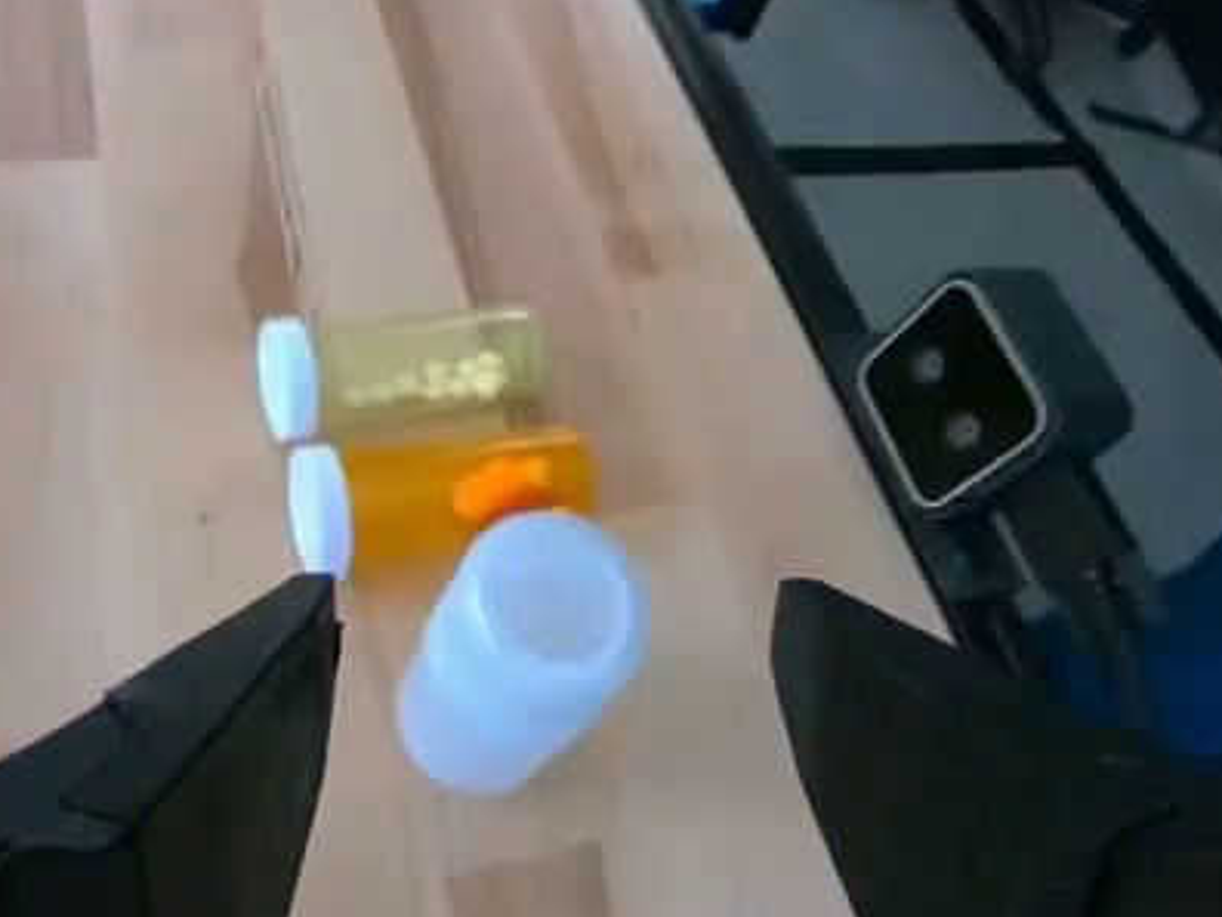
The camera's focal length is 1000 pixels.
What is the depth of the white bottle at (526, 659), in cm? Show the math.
Real size ≈ 3.2 cm
Opposite edges: (436, 605), (606, 707)
Size in the image = √((606 − 436)² + (707 − 605)²) = 198 px
Depth = focal length × real size / size in the image = 1000 × 3.2 / 198 = 16.2 cm
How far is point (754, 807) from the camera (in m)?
0.209
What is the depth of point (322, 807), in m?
0.191
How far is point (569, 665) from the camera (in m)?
0.154
